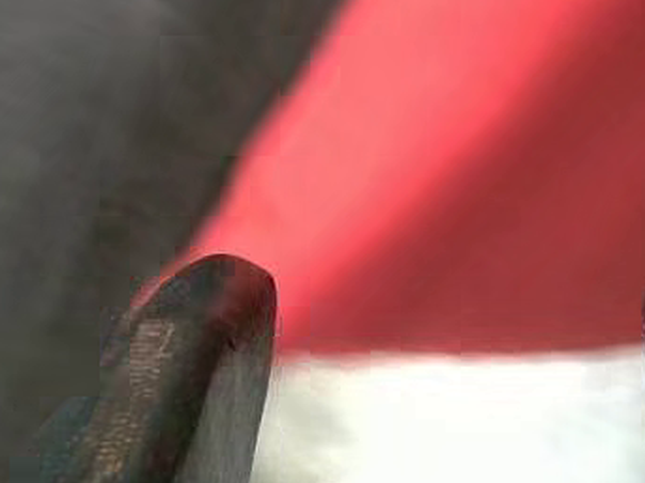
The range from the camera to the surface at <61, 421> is 6.6 centimeters.
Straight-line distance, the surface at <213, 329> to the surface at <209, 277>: 1.5 centimeters.
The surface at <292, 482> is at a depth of 77.4 centimeters.
